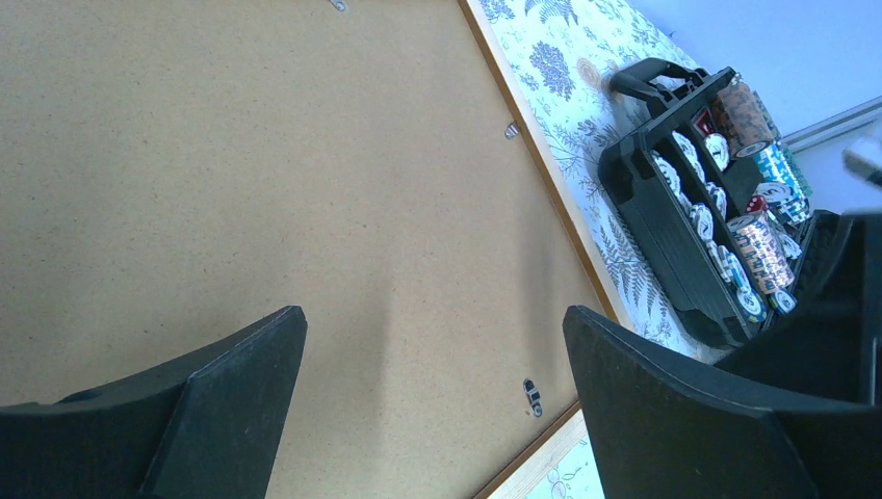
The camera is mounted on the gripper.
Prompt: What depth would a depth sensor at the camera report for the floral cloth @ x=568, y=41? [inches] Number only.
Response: 17.7

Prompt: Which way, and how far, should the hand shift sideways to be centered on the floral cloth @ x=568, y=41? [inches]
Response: right: 5.0

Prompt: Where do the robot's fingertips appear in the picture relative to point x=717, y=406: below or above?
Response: above

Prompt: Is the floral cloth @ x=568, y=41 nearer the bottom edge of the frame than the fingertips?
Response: no

